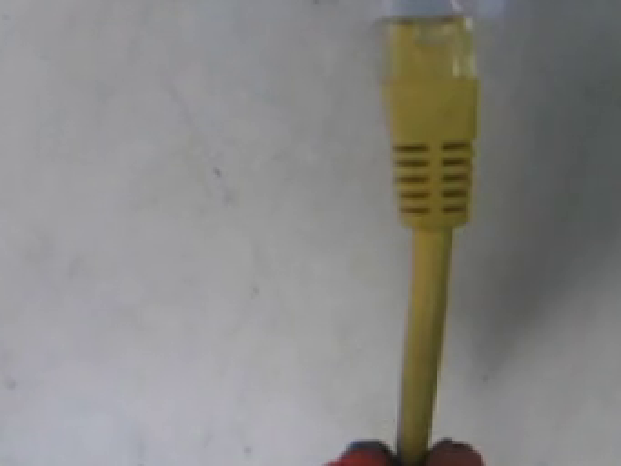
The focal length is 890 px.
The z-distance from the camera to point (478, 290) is 14.6 cm.
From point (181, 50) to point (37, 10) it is 2.3 cm.
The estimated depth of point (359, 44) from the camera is 14.3 cm.
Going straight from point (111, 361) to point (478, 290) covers 6.2 cm.
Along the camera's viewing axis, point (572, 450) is 14.8 cm out.
